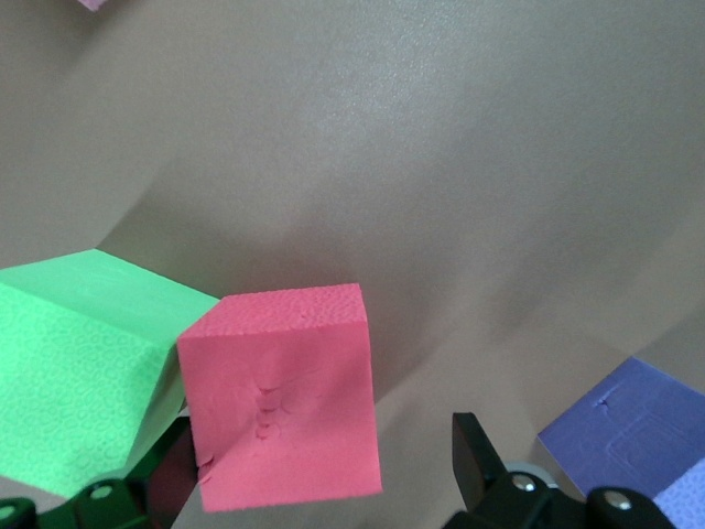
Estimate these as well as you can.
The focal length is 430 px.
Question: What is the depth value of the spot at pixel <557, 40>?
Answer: 17.6 cm, roughly.

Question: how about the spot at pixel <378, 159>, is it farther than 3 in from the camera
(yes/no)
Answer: Yes

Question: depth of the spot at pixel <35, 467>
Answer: Roughly 13.5 cm from the viewpoint.

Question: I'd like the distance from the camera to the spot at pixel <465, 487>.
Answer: It's roughly 13.3 cm from the lens.

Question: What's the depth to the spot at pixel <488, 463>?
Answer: 11.6 cm or so.

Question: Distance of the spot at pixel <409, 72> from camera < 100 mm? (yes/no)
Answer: No

